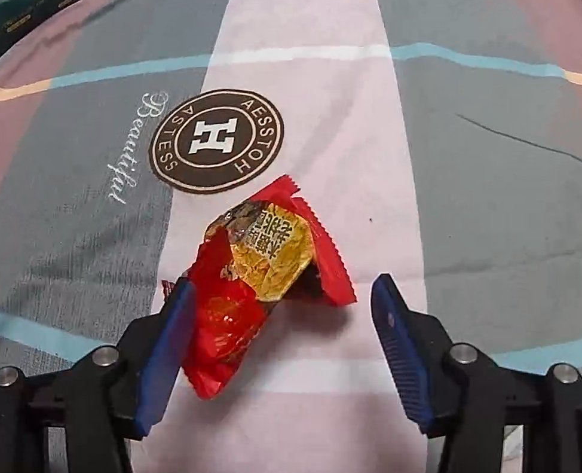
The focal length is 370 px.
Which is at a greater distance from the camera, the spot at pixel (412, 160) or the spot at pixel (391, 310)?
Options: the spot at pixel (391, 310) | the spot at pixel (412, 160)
the spot at pixel (412, 160)

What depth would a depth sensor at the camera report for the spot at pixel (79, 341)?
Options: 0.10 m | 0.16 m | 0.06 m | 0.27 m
0.16 m

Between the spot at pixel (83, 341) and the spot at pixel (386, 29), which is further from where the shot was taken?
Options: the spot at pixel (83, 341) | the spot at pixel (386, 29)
the spot at pixel (386, 29)

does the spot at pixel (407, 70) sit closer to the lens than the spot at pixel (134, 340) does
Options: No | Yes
No

